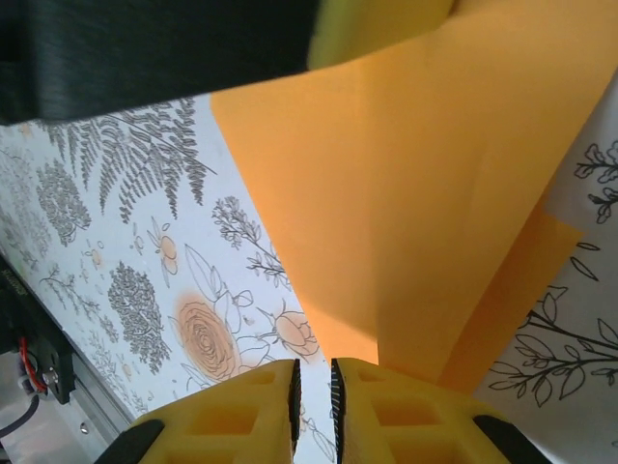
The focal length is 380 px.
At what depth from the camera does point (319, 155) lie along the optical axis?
102mm

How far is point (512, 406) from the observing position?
0.087m

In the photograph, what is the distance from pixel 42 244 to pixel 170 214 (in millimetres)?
181

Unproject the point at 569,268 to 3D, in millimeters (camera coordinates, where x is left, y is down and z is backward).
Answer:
(-50, 7, -73)

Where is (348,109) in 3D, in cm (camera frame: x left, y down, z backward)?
(-0.9, -3.0, -9.3)

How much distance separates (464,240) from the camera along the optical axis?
0.082m

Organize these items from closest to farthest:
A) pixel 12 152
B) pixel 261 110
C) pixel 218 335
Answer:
pixel 261 110
pixel 218 335
pixel 12 152

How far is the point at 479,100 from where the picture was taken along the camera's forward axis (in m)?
0.074

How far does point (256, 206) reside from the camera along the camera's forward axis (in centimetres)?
12.2

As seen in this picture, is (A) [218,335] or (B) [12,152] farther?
(B) [12,152]

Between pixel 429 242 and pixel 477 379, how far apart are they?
0.035 meters

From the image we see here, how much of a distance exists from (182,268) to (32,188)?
0.171m

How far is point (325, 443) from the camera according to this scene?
131mm

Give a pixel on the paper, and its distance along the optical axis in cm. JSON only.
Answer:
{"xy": [406, 193], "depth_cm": 8.8}

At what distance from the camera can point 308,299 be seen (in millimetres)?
118

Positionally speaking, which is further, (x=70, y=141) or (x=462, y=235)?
(x=70, y=141)

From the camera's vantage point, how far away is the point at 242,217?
0.128m

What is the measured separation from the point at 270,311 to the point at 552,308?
3.33 inches
